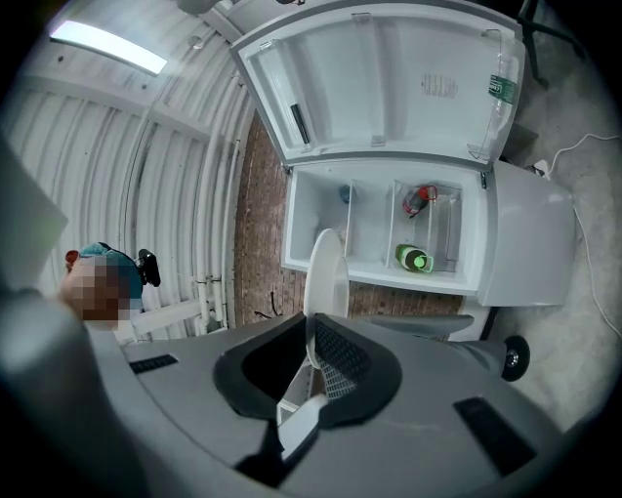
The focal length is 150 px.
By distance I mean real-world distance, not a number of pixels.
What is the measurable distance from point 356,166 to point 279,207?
93.0cm

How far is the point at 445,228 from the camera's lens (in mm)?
492

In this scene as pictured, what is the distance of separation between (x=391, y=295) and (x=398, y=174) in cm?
82.3

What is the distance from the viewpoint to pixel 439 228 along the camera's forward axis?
0.507m

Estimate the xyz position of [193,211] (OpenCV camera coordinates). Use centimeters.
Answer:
(-127.6, -40.4, 133.5)

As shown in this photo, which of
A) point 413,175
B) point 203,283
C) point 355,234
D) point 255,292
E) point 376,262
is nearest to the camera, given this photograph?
point 413,175

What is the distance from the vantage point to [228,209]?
1.405 m

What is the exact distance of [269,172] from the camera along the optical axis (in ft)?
4.463

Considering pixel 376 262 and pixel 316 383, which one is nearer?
pixel 376 262

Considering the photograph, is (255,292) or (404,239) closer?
(404,239)

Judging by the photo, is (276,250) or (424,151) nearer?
(424,151)

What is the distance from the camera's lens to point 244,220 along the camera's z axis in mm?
1499

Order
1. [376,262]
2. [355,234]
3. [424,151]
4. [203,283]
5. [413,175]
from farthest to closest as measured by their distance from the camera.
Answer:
[203,283] > [355,234] > [376,262] > [413,175] > [424,151]

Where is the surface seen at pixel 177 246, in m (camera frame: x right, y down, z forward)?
(-1.393, -0.019, 1.231)

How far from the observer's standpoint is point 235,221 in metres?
1.552

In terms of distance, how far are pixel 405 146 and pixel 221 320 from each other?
2098mm

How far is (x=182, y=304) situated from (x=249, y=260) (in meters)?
0.917

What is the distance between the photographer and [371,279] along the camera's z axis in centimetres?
51.8

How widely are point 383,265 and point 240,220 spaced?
4.798ft

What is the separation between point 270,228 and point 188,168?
3.736 feet

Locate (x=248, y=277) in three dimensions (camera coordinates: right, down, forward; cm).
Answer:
(-67.9, 31.5, 152.4)

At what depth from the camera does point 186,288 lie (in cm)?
134.8

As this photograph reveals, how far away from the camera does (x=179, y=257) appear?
4.135ft
